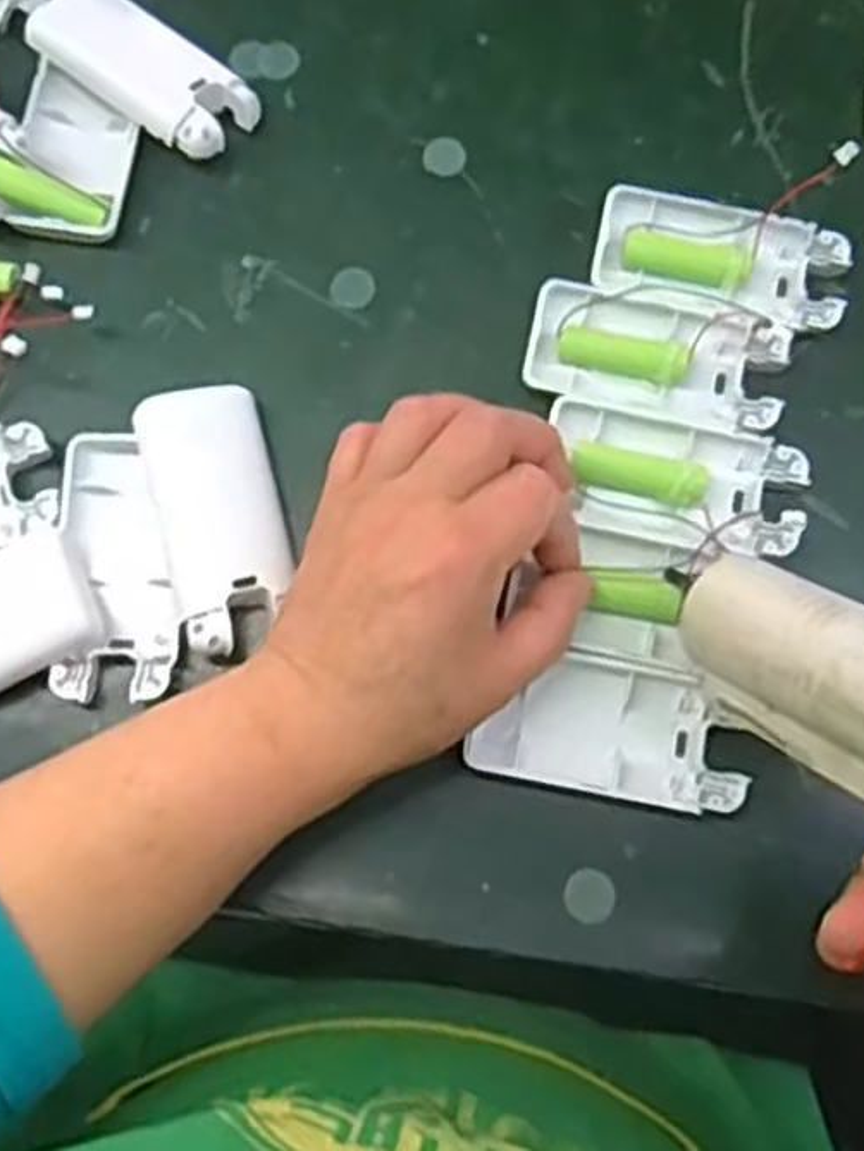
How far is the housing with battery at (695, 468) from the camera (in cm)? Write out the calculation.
Opposite edges: (549, 421), (809, 475)
Real size ~ 9.7 cm
Size in the image = sqrt((809 - 549)**2 + (475 - 421)**2) = 266 px
Focal length ~ 1180 px
Depth = focal length * real size / size in the image = 1180 * 9.7 / 266 = 43.0 cm
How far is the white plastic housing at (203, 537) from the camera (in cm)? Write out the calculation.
Opposite edges: (166, 392), (231, 654)
Real size ~ 9.7 cm
Size in the image = sqrt((231 - 166)**2 + (654 - 392)**2) = 270 px
Depth = focal length * real size / size in the image = 1180 * 9.7 / 270 = 42.4 cm
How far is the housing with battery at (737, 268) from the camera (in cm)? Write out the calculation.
Opposite edges: (595, 242), (845, 300)
Real size ~ 9.9 cm
Size in the image = sqrt((845 - 595)**2 + (300 - 242)**2) = 257 px
Depth = focal length * real size / size in the image = 1180 * 9.9 / 257 = 45.5 cm
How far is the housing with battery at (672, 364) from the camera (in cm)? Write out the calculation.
Opposite edges: (525, 352), (785, 404)
Real size ~ 10.0 cm
Size in the image = sqrt((785 - 525)**2 + (404 - 352)**2) = 265 px
Depth = focal length * real size / size in the image = 1180 * 10.0 / 265 = 44.5 cm
